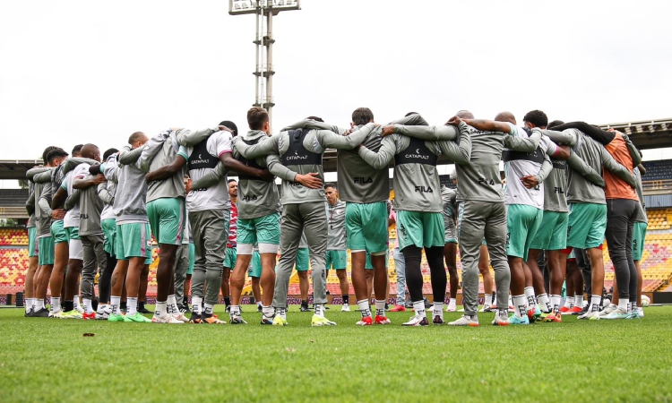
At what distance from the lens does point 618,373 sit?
11.2 ft

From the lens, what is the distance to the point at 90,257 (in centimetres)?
960

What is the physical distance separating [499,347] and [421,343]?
0.58 m

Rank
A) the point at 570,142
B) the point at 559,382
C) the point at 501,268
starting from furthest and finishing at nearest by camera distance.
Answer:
the point at 570,142
the point at 501,268
the point at 559,382

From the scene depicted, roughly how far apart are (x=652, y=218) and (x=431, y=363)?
34596mm

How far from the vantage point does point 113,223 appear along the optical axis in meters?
9.37

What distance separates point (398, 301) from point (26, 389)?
35.2ft

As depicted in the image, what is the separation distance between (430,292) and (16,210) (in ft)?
109

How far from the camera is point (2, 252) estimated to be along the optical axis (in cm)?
3900

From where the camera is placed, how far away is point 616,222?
8719 millimetres

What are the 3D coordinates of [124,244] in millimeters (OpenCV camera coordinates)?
(-2853, 588, 8539)

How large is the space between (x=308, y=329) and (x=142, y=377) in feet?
11.1

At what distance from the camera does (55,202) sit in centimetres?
999

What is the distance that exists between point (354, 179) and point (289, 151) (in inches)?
32.7

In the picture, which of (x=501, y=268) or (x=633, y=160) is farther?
(x=633, y=160)

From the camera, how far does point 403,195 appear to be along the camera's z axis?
715cm

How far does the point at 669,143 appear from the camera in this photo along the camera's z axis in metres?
35.4

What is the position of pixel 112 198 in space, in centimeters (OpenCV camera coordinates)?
(-329, -5, 929)

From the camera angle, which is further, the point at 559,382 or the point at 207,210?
the point at 207,210

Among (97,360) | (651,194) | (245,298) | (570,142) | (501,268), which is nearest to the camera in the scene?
(97,360)

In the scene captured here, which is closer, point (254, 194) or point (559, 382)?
point (559, 382)

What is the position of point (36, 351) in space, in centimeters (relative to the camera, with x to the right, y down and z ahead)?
(-202, 101, 426)

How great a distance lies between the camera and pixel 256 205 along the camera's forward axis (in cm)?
778
